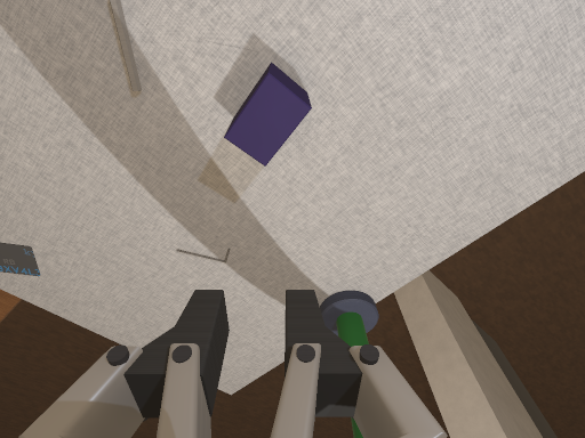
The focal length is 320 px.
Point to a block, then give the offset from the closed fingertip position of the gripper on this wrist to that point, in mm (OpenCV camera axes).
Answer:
(269,115), offset (-8, -117, 166)

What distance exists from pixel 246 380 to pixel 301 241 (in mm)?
341

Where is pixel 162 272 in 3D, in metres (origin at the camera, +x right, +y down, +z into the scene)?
(-0.183, 0.075, 0.448)

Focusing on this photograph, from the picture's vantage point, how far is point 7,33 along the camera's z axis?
289 mm

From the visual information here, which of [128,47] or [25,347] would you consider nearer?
[128,47]

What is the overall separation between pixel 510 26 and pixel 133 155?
399 millimetres

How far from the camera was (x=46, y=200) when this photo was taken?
38.2 centimetres

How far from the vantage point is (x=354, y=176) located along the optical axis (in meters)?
0.37

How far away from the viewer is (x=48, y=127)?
33.5cm

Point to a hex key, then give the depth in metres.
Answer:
(206,256), 0.433 metres

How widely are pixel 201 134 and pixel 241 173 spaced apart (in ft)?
0.20

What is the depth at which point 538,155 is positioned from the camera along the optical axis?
36.3 cm

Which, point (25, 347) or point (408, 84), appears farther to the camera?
point (25, 347)

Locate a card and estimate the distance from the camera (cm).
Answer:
(17,259), 43.0 cm

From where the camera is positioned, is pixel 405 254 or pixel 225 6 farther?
pixel 405 254

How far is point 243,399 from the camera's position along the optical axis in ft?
7.33

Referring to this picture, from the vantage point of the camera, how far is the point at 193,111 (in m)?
0.33

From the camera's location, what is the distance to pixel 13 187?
1.222 feet

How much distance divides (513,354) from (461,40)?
2337mm

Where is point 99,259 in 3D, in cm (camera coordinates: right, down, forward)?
(-26.3, 5.5, 43.4)
